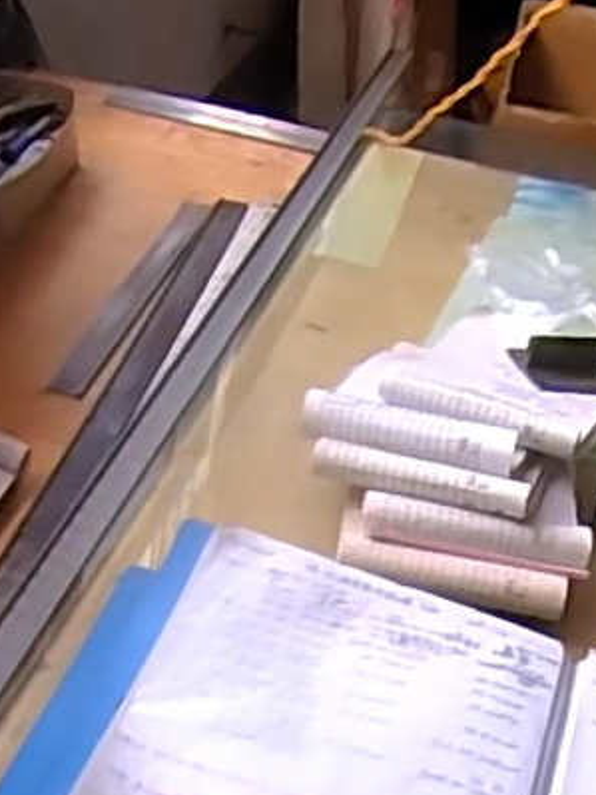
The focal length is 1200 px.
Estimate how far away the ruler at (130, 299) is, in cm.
97.1
